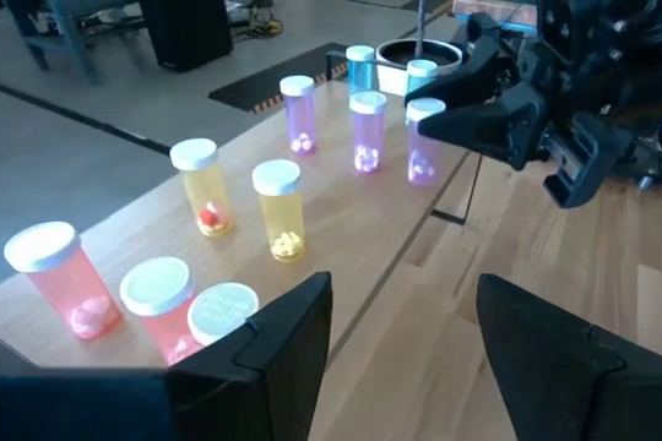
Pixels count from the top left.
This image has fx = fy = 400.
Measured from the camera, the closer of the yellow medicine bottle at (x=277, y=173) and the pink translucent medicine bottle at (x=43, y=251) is the pink translucent medicine bottle.
